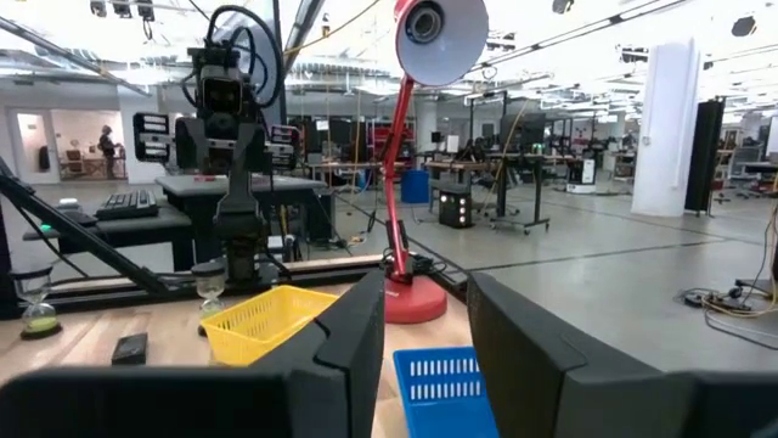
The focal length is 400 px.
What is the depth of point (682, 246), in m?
4.19
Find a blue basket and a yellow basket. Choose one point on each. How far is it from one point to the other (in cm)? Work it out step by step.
Blue basket: at (439, 371), depth ≈ 41.6 cm
Yellow basket: at (255, 326), depth ≈ 54.9 cm
Offset in the image plane ≈ 24.0 cm
Depth offset = 54.9 − 41.6 = 13.3 cm
Straight-line distance = √(offset in the image plane² + depth offset²) = √(24.0² + 13.3²) = 27.4 cm
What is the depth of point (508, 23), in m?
5.02
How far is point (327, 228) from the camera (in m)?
3.89
